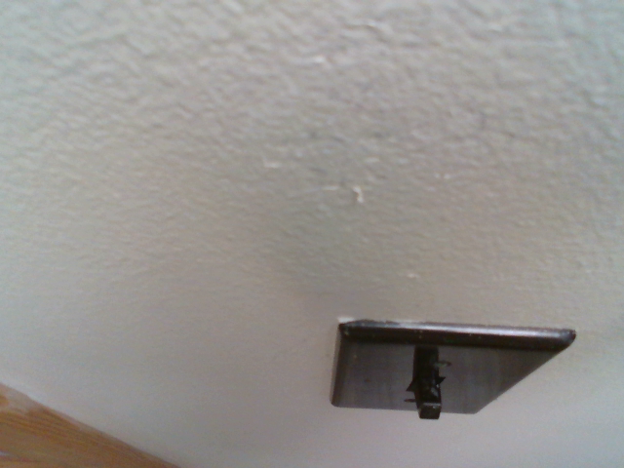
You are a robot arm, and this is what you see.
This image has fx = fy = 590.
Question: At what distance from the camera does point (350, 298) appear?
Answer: Approx. 6.2 in.

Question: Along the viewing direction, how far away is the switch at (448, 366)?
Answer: Approx. 7.6 in.

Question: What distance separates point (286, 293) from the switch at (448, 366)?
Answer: Approx. 2.7 in.

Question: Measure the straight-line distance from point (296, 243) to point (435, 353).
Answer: Approx. 2.8 in.

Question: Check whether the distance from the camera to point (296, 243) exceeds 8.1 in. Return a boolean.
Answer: False

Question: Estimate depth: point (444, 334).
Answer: Approx. 6.7 in.

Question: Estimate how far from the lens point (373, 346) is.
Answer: Approx. 7.0 in.

